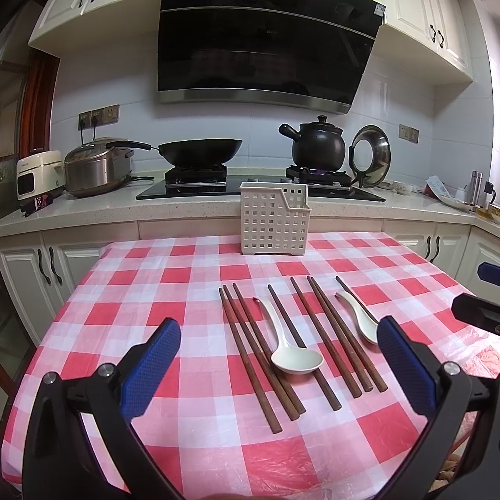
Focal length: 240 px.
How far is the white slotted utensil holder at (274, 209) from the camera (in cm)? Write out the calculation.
True size ≈ 14.1 cm
Opposite edges: (241, 218), (309, 219)
Size in pixels = sqrt((309 - 241)^2 + (219 - 218)^2) = 68 px
Depth = focal length * true size / size in pixels = 240 * 14.1 / 68 = 49.8 cm
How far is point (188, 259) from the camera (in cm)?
47.9
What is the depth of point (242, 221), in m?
0.480
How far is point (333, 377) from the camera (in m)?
0.236
